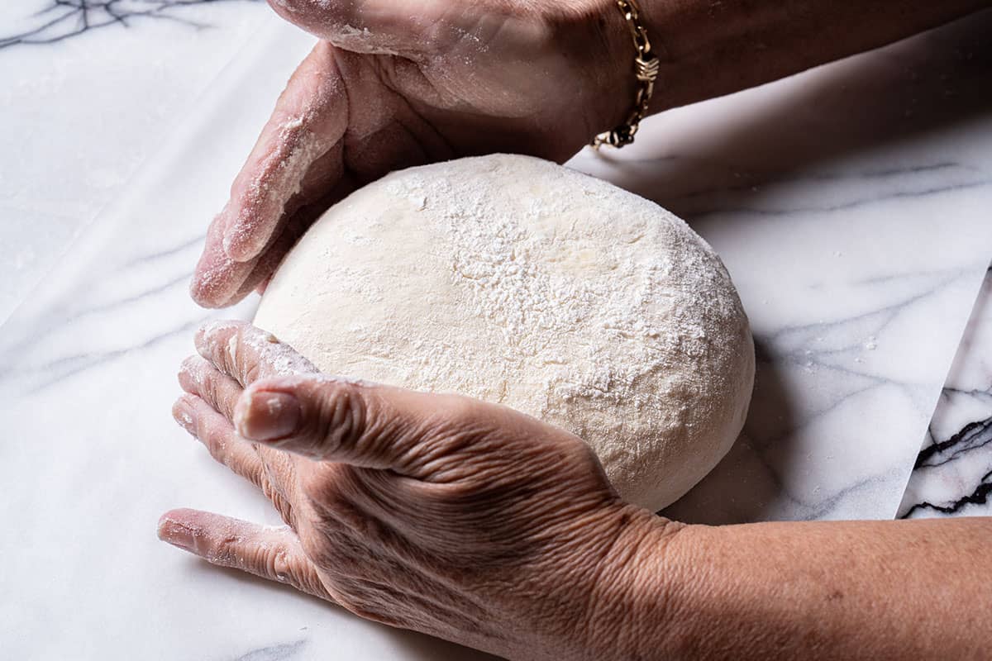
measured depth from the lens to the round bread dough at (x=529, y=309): 61.8 centimetres
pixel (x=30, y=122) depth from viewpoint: 85.8 centimetres
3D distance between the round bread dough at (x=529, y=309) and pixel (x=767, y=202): 22.9 centimetres
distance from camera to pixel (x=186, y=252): 78.5 centimetres
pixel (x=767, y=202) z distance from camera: 79.5 centimetres
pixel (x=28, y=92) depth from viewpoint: 87.7 centimetres
